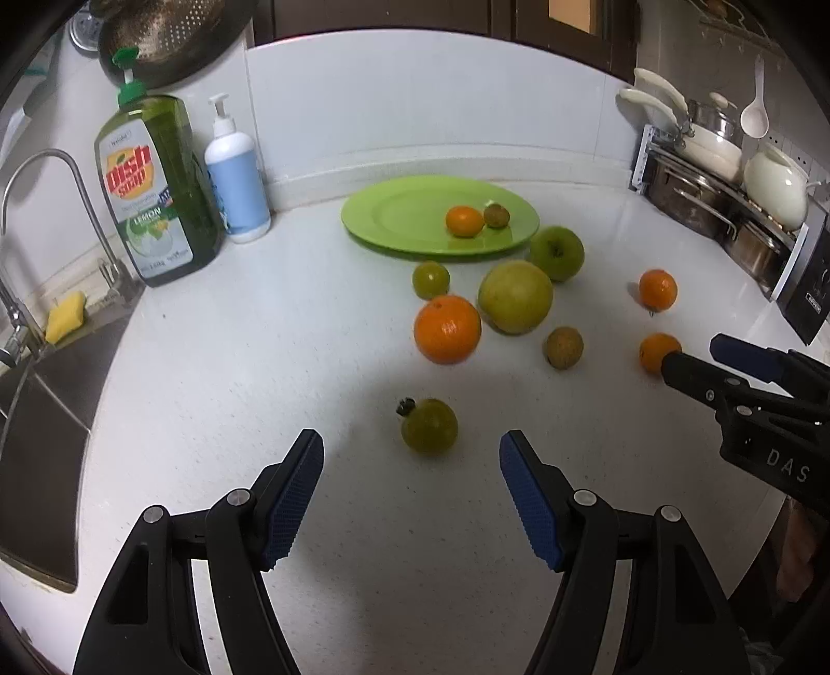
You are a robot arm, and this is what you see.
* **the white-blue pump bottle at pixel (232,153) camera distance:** 24.5 cm.
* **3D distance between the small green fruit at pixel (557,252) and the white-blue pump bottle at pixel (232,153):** 33.1 cm.
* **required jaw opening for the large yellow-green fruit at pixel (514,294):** 4.6 cm.
